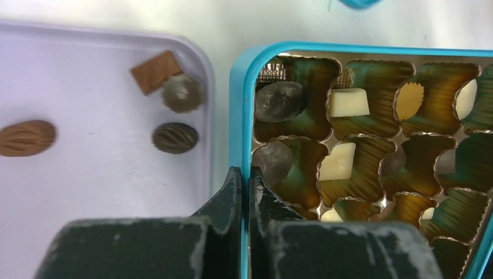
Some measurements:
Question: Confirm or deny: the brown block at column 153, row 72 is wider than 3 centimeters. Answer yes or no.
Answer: no

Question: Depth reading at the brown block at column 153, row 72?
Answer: 18.3 centimeters

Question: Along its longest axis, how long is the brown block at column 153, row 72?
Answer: 3.2 centimeters

